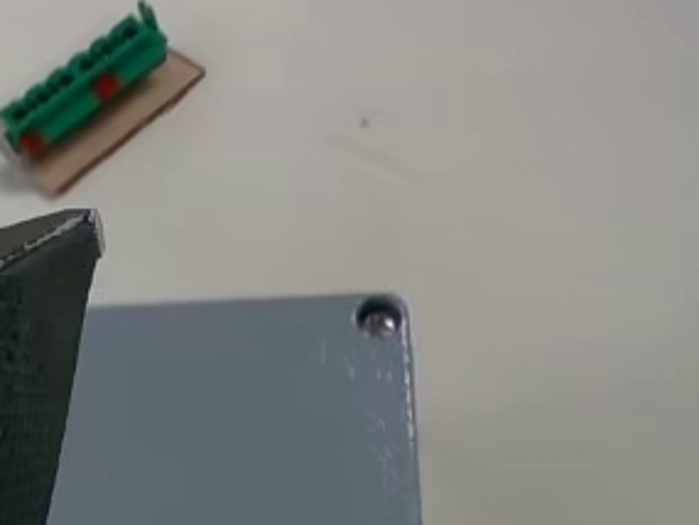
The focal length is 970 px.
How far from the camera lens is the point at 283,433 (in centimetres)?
14.7

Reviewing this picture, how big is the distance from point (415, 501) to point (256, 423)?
1.04 inches

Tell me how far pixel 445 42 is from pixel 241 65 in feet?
0.176

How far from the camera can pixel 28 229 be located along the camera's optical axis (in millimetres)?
91

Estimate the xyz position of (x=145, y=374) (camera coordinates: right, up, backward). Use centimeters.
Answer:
(-3.2, -1.7, -15.3)

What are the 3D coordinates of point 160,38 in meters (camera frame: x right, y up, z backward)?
(-0.048, 0.056, -0.239)

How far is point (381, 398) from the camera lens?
148 mm

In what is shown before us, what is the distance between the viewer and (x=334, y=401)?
0.488ft

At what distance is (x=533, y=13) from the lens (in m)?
0.251

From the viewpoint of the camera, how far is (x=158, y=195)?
0.761 ft

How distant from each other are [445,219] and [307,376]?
0.269 feet

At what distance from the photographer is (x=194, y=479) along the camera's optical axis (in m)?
0.145

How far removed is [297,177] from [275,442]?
0.320 ft

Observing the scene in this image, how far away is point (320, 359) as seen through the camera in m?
0.152

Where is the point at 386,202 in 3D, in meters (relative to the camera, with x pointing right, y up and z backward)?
(0.009, 0.014, -0.226)

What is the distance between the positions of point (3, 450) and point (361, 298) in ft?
0.280

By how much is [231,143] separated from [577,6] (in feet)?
0.325

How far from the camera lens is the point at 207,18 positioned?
0.258 metres
